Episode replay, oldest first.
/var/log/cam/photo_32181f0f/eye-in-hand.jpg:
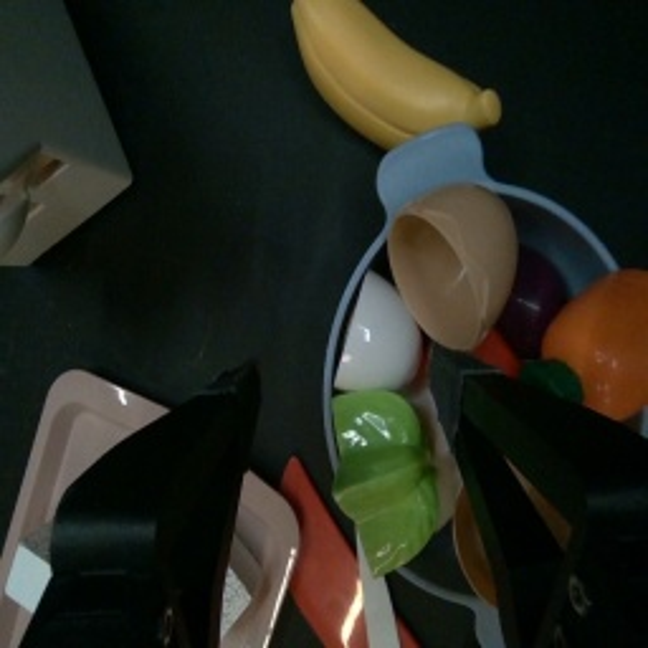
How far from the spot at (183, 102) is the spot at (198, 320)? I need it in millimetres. The distance is about 86 millimetres.
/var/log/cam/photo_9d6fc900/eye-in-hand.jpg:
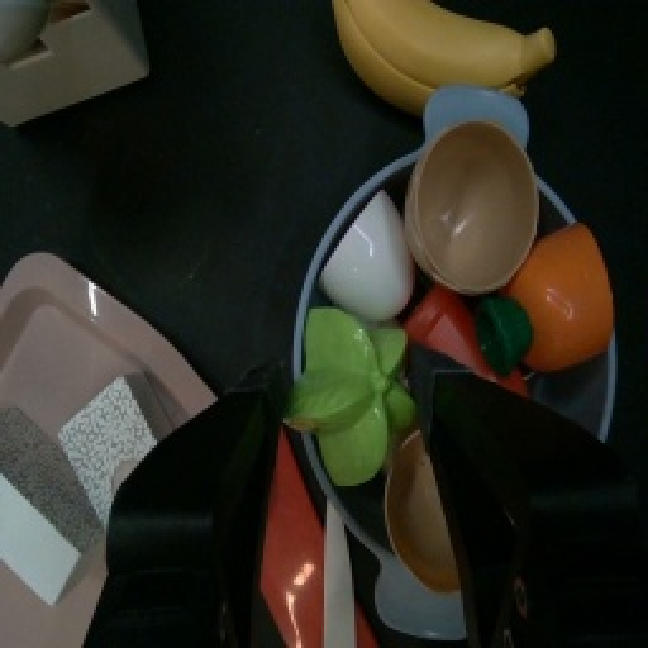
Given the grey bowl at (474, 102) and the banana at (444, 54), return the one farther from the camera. That's the banana.
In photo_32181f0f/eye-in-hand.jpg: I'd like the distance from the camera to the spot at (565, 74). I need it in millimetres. It's 181 millimetres away.
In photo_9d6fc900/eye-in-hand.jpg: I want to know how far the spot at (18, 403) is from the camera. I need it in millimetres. About 195 millimetres.
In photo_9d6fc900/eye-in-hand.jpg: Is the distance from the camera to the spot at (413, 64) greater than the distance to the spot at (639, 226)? No.
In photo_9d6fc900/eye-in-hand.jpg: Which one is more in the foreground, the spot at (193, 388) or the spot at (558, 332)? The spot at (558, 332) is the nearer one.
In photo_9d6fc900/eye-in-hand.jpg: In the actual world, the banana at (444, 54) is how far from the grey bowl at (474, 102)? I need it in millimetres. About 33 millimetres.
